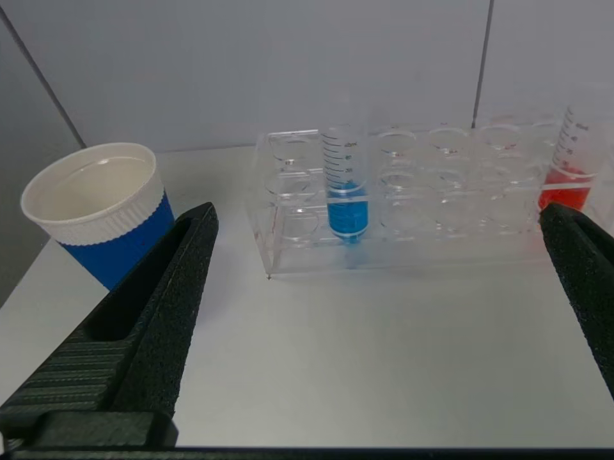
Please tell me whether the red tube at pixel x=570, y=166 or the rack is farther from the camera. rack
Determine the physical width of the blue tube at pixel x=345, y=191. I need it in centimetres. Number only. 2.4
